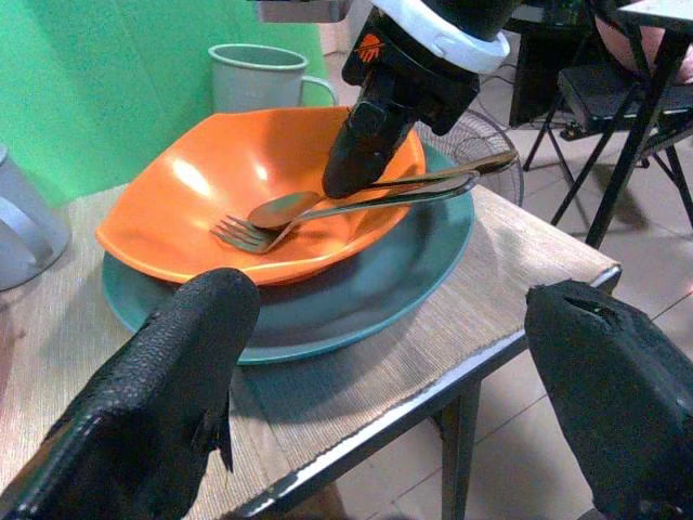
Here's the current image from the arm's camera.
So how far away from us is point 2,427 in this picture?
Around 9.1 inches.
So how far away from us is point 63,88 in this picture?
Around 13.5 inches.
So how far away from us is point 190,239 in this picture?
Around 11.0 inches.
So how far away from us is point 348,70 in this picture?
Around 7.8 inches.
So how far away from us is point 169,346 in this picture?
Around 2.6 inches.
So how far away from us is point 610,278 in this picture?
Around 10.1 inches.
